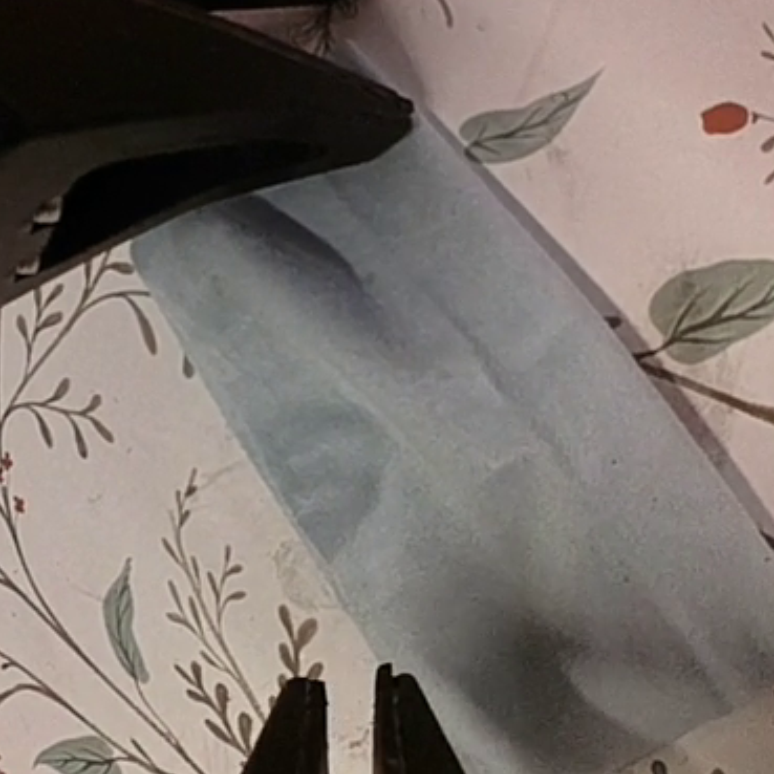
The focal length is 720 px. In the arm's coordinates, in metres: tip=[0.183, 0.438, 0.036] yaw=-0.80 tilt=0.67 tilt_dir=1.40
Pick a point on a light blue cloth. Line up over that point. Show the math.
Light blue cloth: pixel (525, 531)
Going straight down, the gripper lands at: (412, 645)
Offset right in the picture: about 0.019 m
Offset up in the picture: about 0.022 m
Picture right, in the arm's axes = (cos(yaw), sin(yaw)) = (cos(-0.80), sin(-0.80)) = (0.697, -0.717)
Picture up, in the arm's axes = (-sin(yaw), cos(yaw)) = (0.717, 0.697)
Move = offset right * picture right + offset up * picture up = 0.019 * (0.697, -0.717) + 0.022 * (0.717, 0.697) = (0.029, 0.002) m
Target = tip + move = (0.183, 0.438) + (0.029, 0.002) = (0.212, 0.440) m
Distance to move = sqrt(0.029^2 + 0.002^2) = 0.029 m
Lined up before moving (within 0.02 m)? 0.029 >= 0.02, so no
